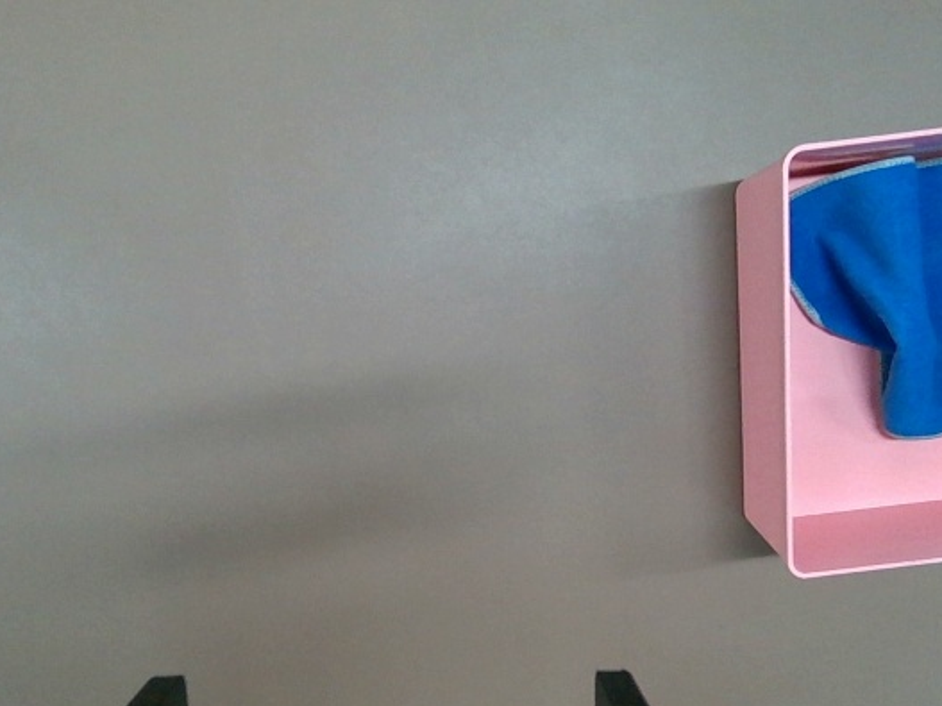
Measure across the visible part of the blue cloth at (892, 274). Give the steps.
True span ≈ 23.3 cm
Edge pixels: (874, 163), (919, 436)
Apparent span = √((919 − 874)² + (436 − 163)²) = 277 px
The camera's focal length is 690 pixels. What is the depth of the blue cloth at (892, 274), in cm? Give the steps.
Depth = focal length × true span / apparent span = 690 × 23.3 / 277 = 58.0 cm
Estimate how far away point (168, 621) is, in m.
0.66
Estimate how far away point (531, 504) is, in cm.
63.1
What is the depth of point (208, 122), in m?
0.56
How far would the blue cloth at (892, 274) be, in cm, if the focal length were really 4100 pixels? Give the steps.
Depth = focal length × true span / apparent span = 4100 × 23.3 / 277 = 344.9 cm
